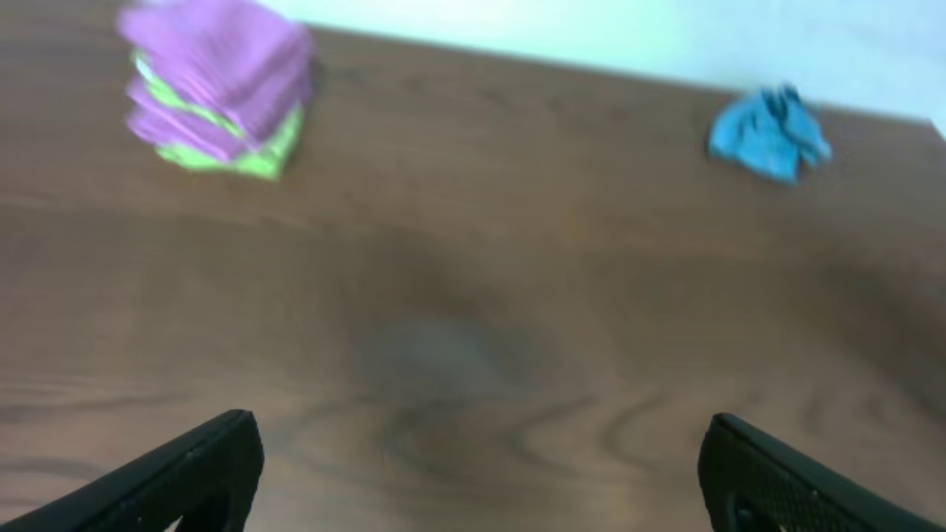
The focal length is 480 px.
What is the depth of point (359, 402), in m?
0.424
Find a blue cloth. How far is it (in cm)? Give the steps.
Location: (766, 132)
Endpoints: (739, 101), (793, 182)
Span in pixels = sqrt((793 - 739)^2 + (182 - 101)^2) = 97 px
Physical span ≈ 14.8 cm
Distance from the camera = focal length * physical span / span in pixels = 480 * 14.8 / 97 = 73.2 cm
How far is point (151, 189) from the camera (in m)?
0.487
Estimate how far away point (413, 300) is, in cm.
48.7
